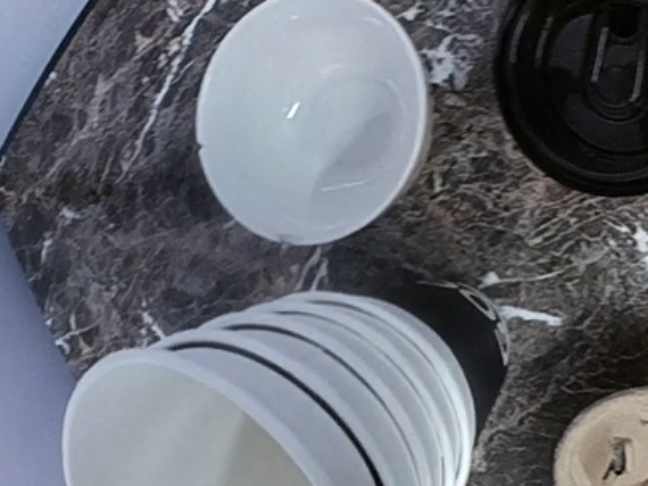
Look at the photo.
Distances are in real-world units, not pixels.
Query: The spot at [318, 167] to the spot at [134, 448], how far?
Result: 0.187 m
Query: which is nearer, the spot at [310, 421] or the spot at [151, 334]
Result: The spot at [310, 421]
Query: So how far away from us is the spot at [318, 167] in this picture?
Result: 0.283 m
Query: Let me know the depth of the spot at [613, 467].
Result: 0.232 m
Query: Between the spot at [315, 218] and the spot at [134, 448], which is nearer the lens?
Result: The spot at [134, 448]
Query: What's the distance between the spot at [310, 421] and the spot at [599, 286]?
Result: 0.196 m
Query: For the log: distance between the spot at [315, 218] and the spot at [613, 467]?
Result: 0.196 m
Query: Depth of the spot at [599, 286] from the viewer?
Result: 0.238 m
